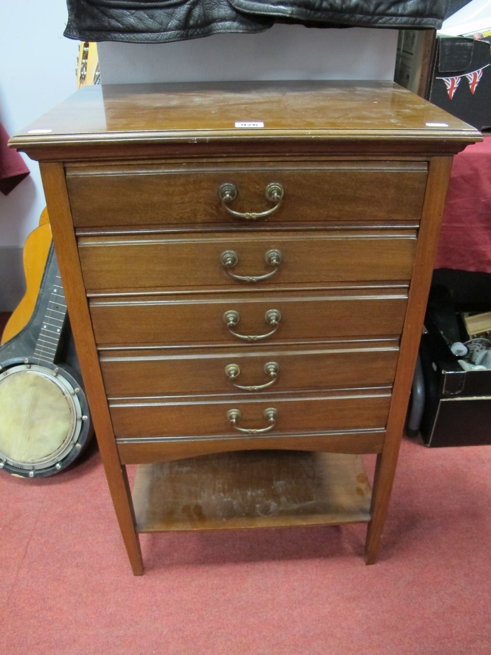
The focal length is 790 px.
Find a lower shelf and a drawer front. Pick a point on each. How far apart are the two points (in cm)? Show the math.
Lower shelf: at (251, 491), depth ≈ 135.0 cm
Drawer front: at (250, 185), depth ≈ 95.7 cm
Gap in the image plane ≈ 45.3 cm
Depth gap = 135.0 - 95.7 = 39.3 cm
Total distance = sqrt(gap in the image plane^2 + depth gap^2) = sqrt(45.3^2 + 39.3^2) = 60.0 cm
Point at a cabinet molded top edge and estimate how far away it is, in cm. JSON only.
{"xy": [245, 116], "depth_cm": 98.1}
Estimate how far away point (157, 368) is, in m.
1.085
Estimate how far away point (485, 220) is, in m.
1.306
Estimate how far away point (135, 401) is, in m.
1.115
